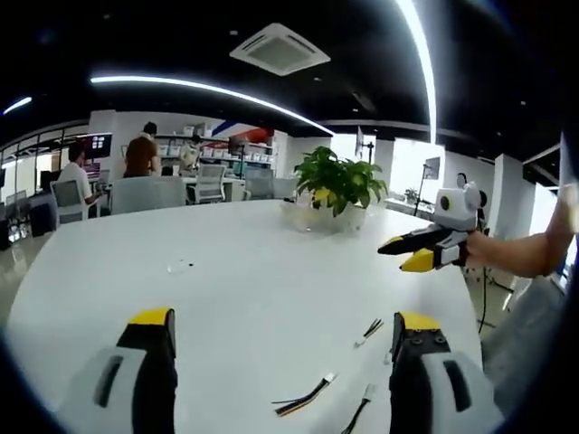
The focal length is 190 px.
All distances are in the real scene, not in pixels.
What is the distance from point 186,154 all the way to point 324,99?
11.165 feet

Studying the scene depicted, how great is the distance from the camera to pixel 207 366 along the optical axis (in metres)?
0.158

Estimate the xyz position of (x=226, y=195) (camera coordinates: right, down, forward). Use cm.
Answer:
(-98.9, -47.7, 298.4)

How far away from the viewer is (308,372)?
172 mm

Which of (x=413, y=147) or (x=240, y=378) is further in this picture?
(x=413, y=147)

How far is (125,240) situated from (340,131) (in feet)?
20.721

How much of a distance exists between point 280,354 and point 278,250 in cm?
33.5

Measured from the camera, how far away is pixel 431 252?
20.9 centimetres

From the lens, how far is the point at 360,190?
66.7 cm

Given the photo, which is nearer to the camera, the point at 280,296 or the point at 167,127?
the point at 280,296

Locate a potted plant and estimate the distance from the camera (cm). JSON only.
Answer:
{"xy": [336, 185], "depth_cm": 66.7}

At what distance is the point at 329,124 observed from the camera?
537.9 centimetres

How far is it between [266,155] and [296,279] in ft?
20.112

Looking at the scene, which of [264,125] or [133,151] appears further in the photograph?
[264,125]

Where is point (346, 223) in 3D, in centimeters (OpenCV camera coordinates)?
(23.0, -0.5, 71.4)

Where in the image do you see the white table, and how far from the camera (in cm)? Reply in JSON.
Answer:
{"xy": [226, 272], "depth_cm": 37.1}

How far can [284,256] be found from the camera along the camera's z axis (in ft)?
1.583

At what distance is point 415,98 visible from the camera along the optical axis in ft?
8.415

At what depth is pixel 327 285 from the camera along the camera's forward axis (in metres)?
0.369
